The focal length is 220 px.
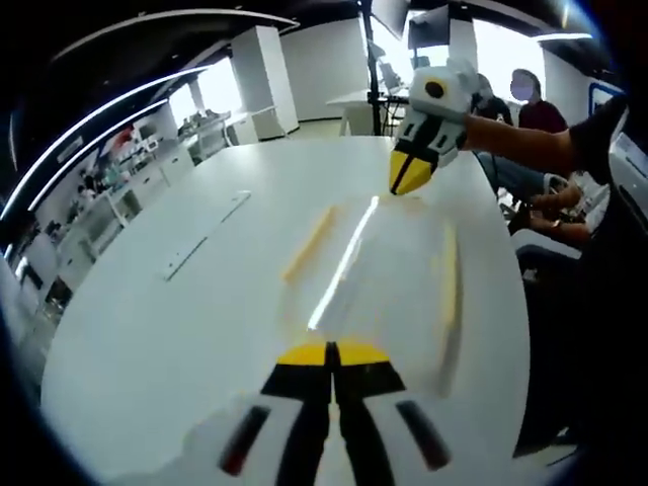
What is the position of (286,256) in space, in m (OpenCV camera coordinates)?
(-0.065, 0.022, 0.324)

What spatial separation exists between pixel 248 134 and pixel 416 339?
10.741ft

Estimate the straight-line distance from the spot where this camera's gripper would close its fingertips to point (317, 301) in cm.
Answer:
13.6

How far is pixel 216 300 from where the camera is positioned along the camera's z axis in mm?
279

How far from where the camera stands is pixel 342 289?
0.869 ft

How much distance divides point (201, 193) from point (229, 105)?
512.9 centimetres

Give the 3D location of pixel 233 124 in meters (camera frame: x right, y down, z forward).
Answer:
(-1.277, -1.597, 2.352)

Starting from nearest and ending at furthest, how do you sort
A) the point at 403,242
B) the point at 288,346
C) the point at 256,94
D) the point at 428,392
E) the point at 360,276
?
the point at 428,392 → the point at 288,346 → the point at 360,276 → the point at 403,242 → the point at 256,94

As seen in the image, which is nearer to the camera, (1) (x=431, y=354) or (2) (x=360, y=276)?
(1) (x=431, y=354)

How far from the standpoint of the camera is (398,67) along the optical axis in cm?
270.4

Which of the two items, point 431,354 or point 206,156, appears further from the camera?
point 206,156

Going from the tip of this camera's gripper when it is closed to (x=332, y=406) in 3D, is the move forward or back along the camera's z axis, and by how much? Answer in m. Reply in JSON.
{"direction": "forward", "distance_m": 0.036}

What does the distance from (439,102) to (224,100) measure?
575.8cm

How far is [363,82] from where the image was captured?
3638 mm

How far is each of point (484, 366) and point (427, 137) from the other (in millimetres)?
277

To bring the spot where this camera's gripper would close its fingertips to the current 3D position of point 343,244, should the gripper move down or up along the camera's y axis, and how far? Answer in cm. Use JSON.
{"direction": "up", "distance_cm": 4.7}

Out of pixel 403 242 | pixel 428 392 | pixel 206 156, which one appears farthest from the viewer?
pixel 206 156

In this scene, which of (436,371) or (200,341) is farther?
(200,341)

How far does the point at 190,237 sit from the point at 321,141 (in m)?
0.572

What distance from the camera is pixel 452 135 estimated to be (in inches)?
7.81

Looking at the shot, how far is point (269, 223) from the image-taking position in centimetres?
39.7

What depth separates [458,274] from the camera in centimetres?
24.6

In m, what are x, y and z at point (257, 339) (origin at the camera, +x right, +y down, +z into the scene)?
(-0.084, 0.117, 0.227)

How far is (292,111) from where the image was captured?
3.968 meters

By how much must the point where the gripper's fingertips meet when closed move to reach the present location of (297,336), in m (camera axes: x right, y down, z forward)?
(-0.033, 0.057, 0.101)

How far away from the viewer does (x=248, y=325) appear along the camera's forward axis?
0.243 meters

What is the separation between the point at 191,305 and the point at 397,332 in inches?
11.71
